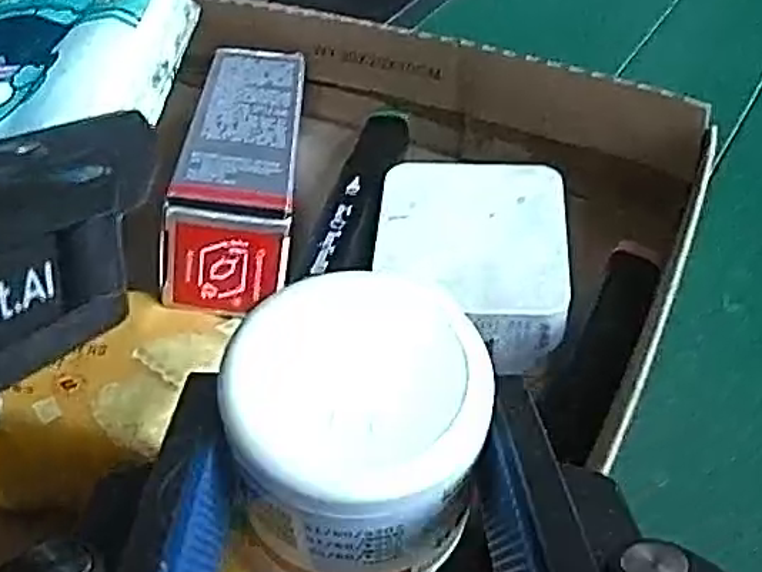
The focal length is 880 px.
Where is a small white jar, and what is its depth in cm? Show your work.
Pixel: (356, 430)
Endpoints: (239, 476), (494, 403)
Apparent size = sqrt((494 - 239)**2 + (476 - 403)**2) = 265 px
Real size ~ 3.1 cm
Distance from the camera = focal length * real size / apparent size = 880 * 3.1 / 265 = 10.3 cm
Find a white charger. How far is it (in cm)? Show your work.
Pixel: (477, 238)
Endpoints: (371, 264), (569, 272)
Apparent size = sqrt((569 - 371)**2 + (272 - 264)**2) = 198 px
Real size ~ 4.5 cm
Distance from the camera = focal length * real size / apparent size = 880 * 4.5 / 198 = 20.0 cm
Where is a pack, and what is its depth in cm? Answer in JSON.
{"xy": [52, 67], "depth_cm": 16.4}
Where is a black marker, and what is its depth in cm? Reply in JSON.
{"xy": [351, 196], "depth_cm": 22.1}
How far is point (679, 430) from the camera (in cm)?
18.4
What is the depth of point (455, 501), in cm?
10.2
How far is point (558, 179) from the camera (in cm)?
21.4
